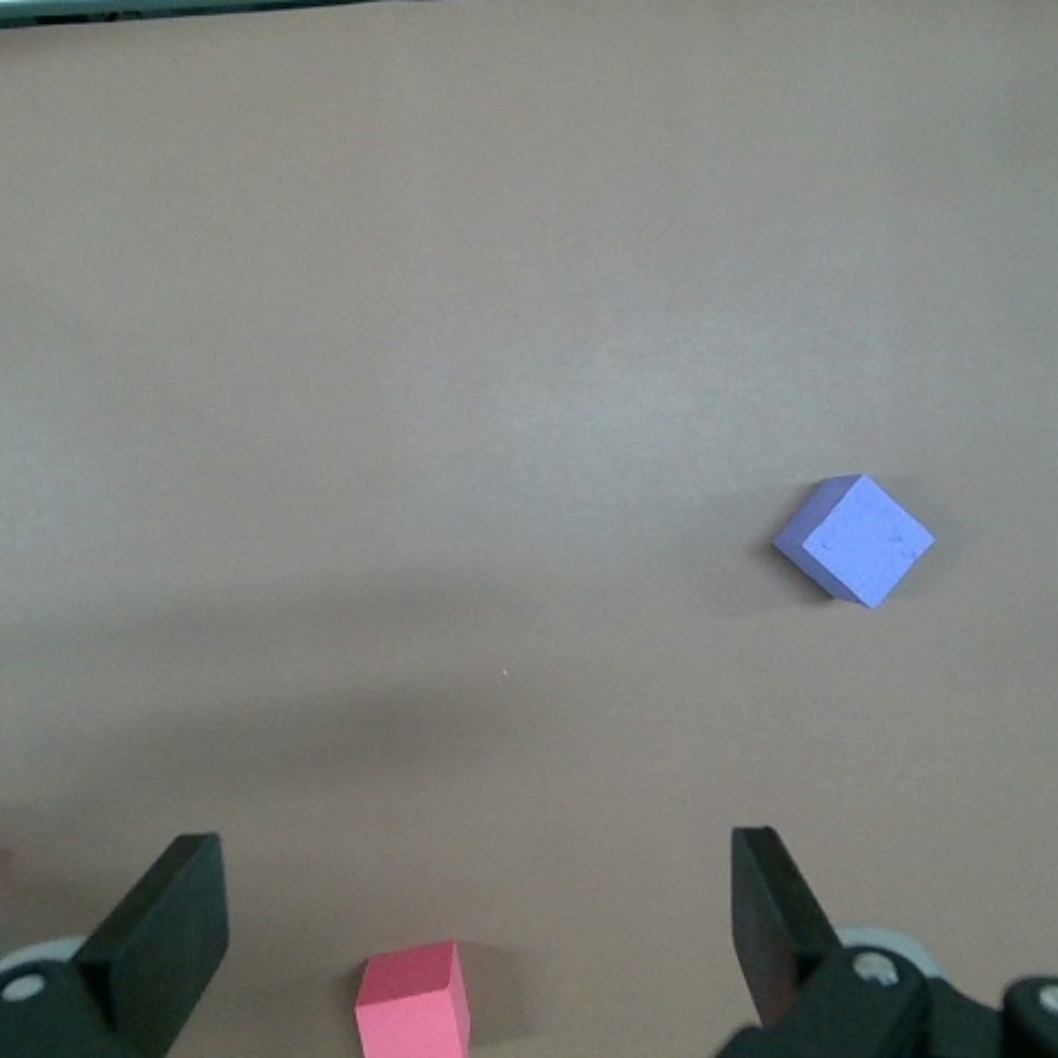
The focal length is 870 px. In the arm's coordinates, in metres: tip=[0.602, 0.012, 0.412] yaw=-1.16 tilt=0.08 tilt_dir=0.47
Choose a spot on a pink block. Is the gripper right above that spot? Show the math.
Pink block: at (410, 1007)
Spot straight below the gripper: (518, 596)
Error right in the picture ≈ -0.068 m
Error up in the picture ≈ -0.249 m
Picture right, in the arm's axes = (cos(yaw), sin(yaw)) = (cos(-1.16), sin(-1.16)) = (0.399, -0.917)
Picture up, in the arm's axes = (-sin(yaw), cos(yaw)) = (0.917, 0.399)
Move = error right × picture right + error up × picture up = -0.068 × (0.399, -0.917) + (-0.249) × (0.917, 0.399) = (-0.255, -0.037) m
New position = tip + move = (0.602, 0.012) + (-0.255, -0.037) = (0.347, -0.025) m
Length of the move = √((-0.255)² + (-0.037)²) = 0.258 m
Lined up (within 0.02 m)? 0.258 ≥ 0.02, so no
